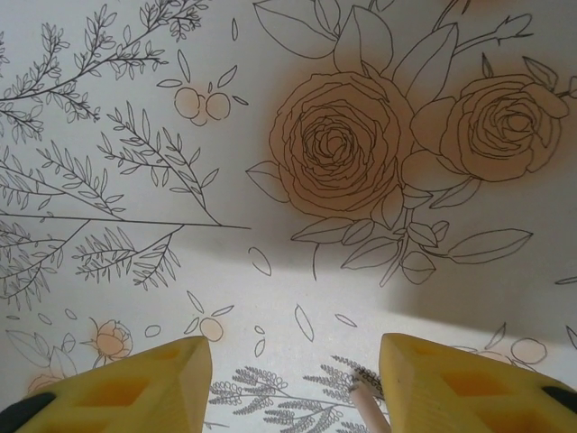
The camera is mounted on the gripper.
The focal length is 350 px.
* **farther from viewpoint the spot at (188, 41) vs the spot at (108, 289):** spot at (108, 289)
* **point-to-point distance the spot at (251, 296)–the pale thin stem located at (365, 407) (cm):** 5.2
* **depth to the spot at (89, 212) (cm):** 13.0
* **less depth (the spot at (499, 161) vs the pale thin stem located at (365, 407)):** spot at (499, 161)
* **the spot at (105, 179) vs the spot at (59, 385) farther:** spot at (105, 179)
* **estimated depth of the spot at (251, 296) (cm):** 11.8
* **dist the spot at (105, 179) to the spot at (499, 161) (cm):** 12.5
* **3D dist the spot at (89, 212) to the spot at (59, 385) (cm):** 7.8
